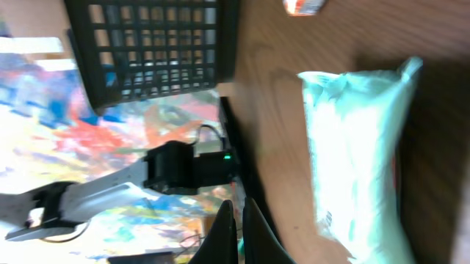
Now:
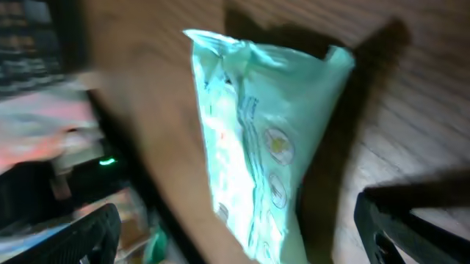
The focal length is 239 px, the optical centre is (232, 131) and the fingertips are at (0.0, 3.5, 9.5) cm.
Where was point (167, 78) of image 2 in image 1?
[297, 99]
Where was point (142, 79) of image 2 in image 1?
[274, 96]
